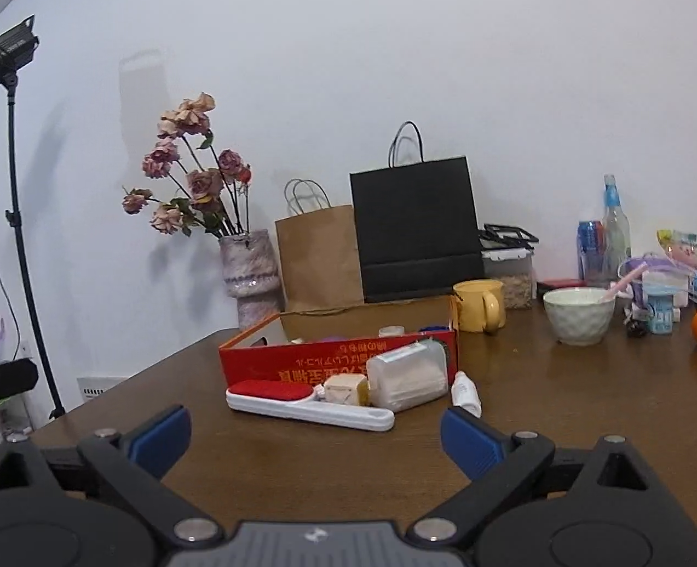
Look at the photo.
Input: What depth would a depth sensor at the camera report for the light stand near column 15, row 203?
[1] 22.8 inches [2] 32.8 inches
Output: [2]
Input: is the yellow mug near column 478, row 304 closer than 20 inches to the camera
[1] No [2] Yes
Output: [1]
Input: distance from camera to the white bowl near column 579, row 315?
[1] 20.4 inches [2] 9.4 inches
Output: [1]
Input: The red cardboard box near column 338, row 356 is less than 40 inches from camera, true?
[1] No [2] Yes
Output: [2]
